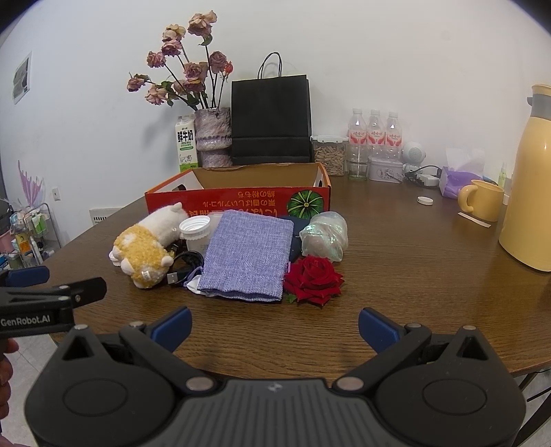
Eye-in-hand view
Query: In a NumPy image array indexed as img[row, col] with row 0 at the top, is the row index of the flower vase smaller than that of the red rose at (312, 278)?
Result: yes
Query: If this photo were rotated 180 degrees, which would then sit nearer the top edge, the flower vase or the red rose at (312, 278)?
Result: the red rose
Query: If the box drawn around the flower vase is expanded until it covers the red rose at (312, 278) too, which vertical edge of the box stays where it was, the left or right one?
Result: left
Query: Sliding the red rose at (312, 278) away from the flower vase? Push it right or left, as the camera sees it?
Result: right
